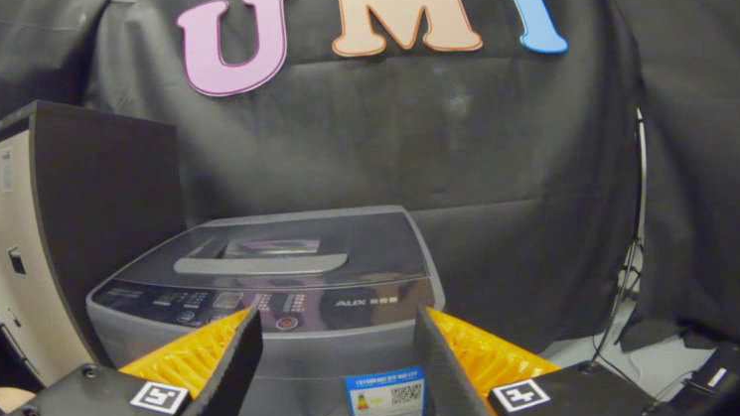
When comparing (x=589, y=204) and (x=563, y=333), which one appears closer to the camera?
(x=589, y=204)

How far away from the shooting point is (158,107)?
2.009ft

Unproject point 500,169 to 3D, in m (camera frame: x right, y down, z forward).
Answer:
(0.279, -0.091, 0.653)

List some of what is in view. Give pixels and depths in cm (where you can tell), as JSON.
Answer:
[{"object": "grey top-loading washing machine", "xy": [289, 315], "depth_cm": 23.9}, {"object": "tall cabinet", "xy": [51, 235]}]

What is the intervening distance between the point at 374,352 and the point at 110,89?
0.849 metres

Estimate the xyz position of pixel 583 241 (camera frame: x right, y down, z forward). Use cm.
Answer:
(56.2, 11.0, 72.0)

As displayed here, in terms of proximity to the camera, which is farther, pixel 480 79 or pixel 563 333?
pixel 563 333

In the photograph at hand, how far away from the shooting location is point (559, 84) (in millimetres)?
628

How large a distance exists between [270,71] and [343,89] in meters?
0.159

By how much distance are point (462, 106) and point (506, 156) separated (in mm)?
153

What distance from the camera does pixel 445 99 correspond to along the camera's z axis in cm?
61.7

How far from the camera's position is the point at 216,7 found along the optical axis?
0.559 m

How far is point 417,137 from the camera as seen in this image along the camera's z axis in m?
0.631

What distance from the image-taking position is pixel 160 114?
0.616 metres

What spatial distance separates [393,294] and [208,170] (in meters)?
0.559

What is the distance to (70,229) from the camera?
232 millimetres

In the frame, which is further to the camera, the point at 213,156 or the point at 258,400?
the point at 213,156

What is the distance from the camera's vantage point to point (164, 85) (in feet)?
1.975
